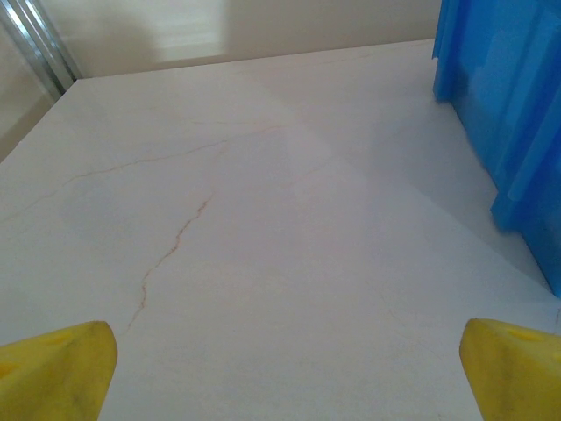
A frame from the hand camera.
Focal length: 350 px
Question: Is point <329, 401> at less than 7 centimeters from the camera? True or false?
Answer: false

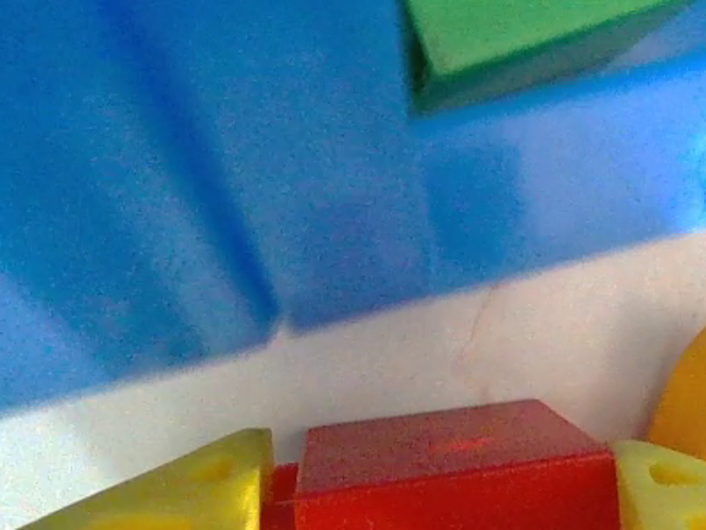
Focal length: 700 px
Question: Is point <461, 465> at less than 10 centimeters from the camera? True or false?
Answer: true

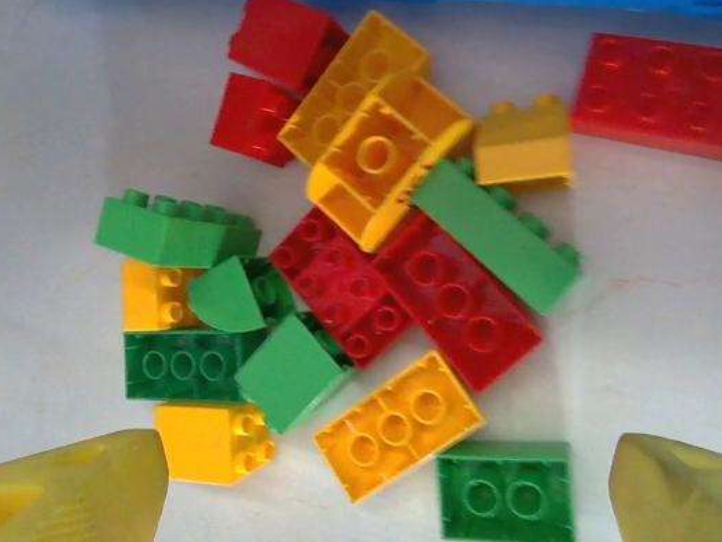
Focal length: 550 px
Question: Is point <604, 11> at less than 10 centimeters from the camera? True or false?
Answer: false

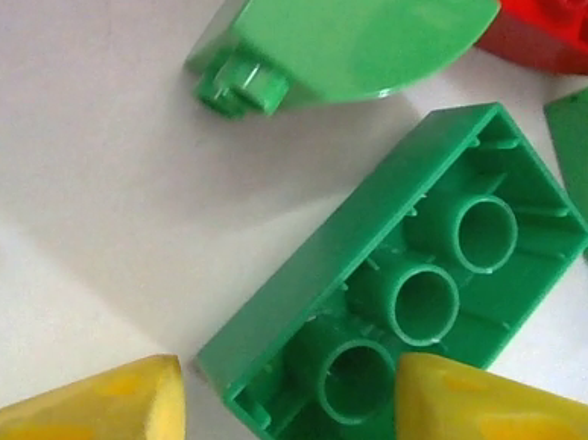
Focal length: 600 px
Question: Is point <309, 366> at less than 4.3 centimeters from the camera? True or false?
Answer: false

